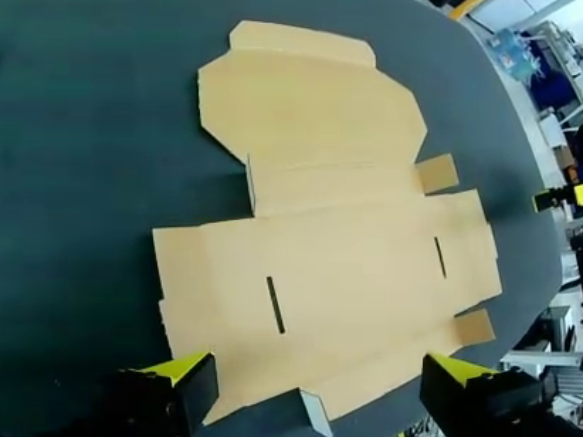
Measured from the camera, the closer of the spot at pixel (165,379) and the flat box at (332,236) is the spot at pixel (165,379).
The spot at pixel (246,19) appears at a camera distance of 28.7 centimetres.
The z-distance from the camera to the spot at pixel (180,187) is 21.7 centimetres.
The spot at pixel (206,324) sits 19.1 centimetres from the camera.
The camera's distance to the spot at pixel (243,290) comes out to 21.2 centimetres.
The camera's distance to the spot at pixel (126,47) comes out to 22.7 centimetres.
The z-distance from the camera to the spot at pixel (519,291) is 35.2 centimetres.
